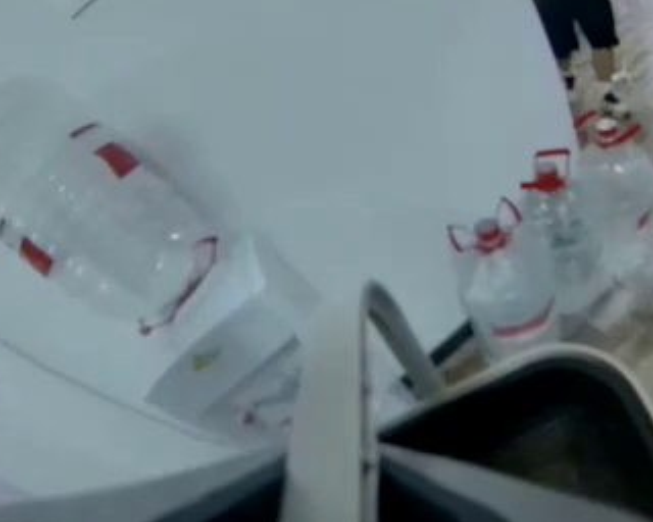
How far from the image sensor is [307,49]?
1.883 feet

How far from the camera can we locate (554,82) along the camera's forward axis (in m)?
0.73

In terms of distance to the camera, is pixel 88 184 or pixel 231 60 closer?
pixel 88 184

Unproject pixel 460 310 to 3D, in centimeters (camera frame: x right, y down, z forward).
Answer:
(44.1, 15.9, 95.4)

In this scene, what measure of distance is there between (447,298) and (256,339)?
26.76 inches

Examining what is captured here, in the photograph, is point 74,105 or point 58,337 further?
point 58,337

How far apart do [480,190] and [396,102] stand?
34.0cm

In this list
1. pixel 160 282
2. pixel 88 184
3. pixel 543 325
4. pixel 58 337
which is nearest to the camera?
pixel 88 184

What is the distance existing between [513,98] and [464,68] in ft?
0.59

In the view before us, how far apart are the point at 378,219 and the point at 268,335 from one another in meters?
0.43

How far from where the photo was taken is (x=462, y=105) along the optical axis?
2.280 feet

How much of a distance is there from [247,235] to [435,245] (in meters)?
0.50

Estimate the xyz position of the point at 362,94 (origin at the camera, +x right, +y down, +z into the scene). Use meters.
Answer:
(0.076, -0.362, 0.634)

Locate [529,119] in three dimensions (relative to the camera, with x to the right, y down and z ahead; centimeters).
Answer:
(57.0, -41.7, 75.5)

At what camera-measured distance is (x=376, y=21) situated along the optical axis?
581 millimetres

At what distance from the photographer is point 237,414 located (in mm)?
486

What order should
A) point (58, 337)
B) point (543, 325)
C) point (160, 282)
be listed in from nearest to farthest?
point (160, 282) < point (58, 337) < point (543, 325)

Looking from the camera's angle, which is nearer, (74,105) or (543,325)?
(74,105)

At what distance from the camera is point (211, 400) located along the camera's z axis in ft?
1.50

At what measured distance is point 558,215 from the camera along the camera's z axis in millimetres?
694

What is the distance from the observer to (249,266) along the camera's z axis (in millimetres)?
491

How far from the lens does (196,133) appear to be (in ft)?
1.89

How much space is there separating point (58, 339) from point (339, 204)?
76.0cm
